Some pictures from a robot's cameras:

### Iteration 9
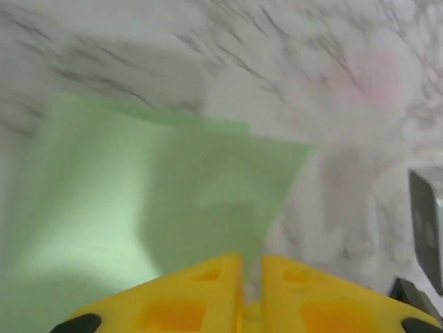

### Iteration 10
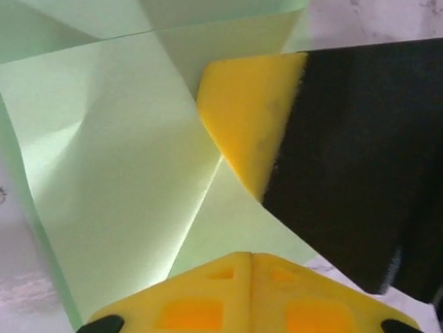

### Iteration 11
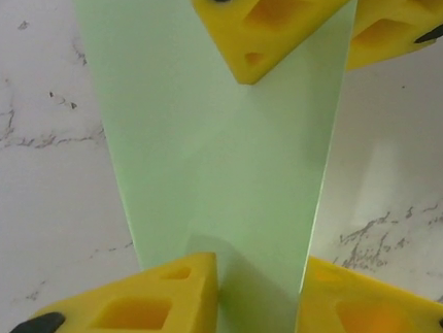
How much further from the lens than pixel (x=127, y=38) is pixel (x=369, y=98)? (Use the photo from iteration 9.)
117mm.


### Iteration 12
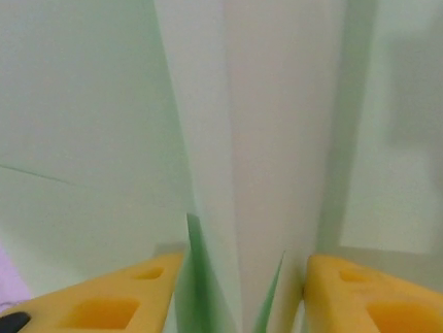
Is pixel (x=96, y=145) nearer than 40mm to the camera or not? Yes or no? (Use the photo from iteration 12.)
No.

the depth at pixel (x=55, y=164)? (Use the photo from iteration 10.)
101mm.

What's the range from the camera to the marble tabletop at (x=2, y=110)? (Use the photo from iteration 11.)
143mm.

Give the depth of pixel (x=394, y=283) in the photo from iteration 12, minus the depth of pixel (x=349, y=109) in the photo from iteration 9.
-163mm.

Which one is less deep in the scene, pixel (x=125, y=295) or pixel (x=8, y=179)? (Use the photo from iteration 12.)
Pixel (x=125, y=295).

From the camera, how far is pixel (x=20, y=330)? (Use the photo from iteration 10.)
108mm.

